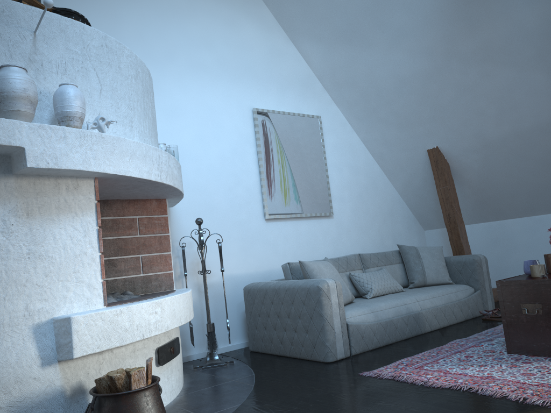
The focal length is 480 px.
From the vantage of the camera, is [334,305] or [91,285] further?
[334,305]

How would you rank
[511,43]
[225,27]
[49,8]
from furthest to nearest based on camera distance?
[225,27] → [511,43] → [49,8]

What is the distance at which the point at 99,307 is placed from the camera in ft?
8.35

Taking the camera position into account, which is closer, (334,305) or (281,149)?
(334,305)

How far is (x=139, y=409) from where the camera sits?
7.01 ft

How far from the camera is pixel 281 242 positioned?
199 inches

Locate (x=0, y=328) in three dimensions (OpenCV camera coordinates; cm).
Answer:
(-125, 56, 218)

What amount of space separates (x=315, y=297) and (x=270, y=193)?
1.67 meters

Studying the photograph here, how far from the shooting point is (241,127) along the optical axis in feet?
16.3

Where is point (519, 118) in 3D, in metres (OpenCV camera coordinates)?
(2.41, -0.87, 4.70)

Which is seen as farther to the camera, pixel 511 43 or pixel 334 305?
pixel 511 43

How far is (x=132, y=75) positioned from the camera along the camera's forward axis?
3165mm

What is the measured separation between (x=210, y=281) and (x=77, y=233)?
6.81ft

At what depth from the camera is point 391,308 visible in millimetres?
4095

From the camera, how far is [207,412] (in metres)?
2.70

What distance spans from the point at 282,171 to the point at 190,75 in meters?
1.38

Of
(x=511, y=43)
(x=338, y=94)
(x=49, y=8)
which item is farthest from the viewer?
(x=338, y=94)

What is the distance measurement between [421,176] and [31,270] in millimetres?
4730

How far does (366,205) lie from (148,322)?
12.5ft

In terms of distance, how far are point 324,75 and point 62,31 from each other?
353 centimetres

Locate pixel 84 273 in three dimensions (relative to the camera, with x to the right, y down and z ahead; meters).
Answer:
(-1.01, 0.35, 2.51)

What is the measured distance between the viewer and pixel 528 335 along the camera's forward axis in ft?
10.2

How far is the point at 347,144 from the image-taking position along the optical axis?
5.90 m
